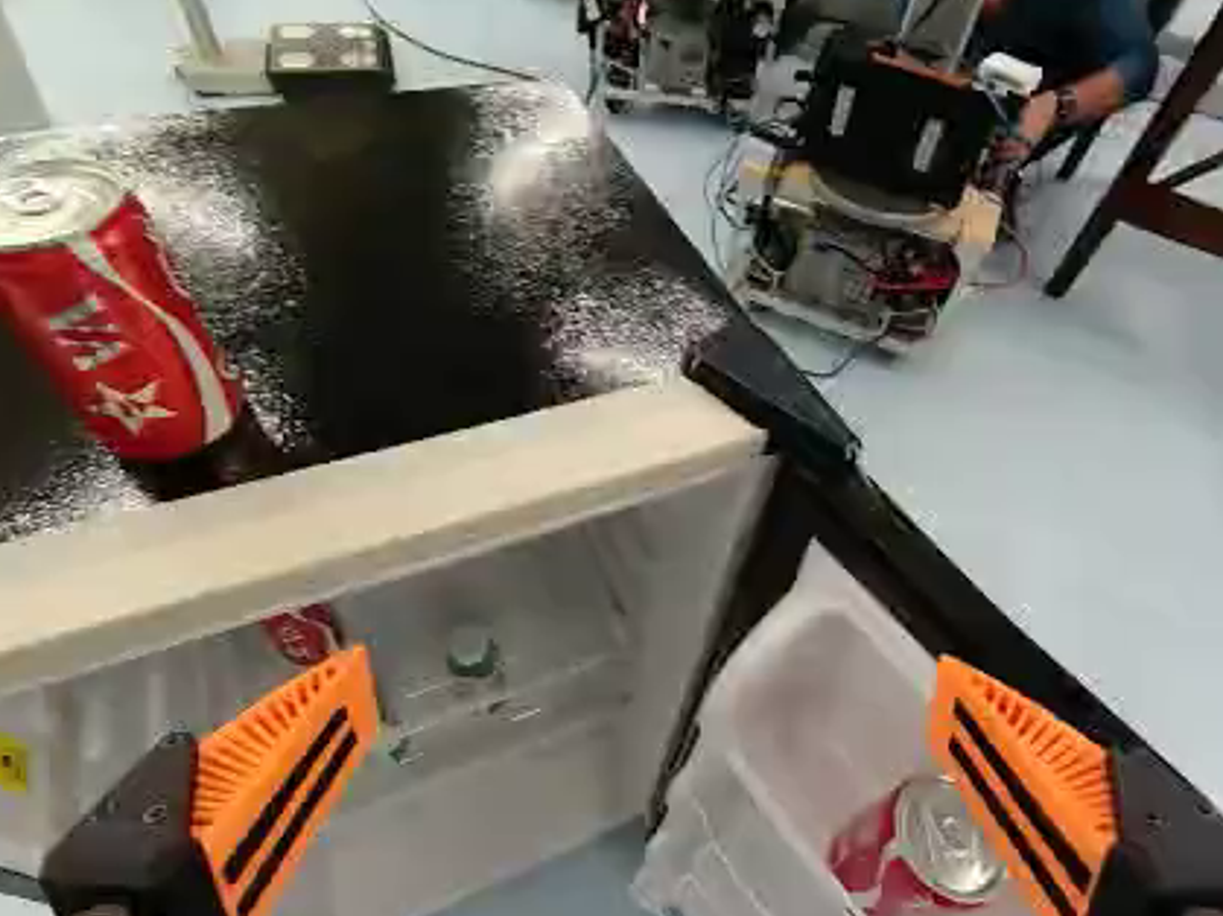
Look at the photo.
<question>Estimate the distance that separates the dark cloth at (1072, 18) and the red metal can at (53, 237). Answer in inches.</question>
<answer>Approximately 77.5 inches.</answer>
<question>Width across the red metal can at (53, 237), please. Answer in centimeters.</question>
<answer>The red metal can at (53, 237): about 5.9 centimeters.</answer>
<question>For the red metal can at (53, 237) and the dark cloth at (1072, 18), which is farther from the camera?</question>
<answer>The dark cloth is further.</answer>
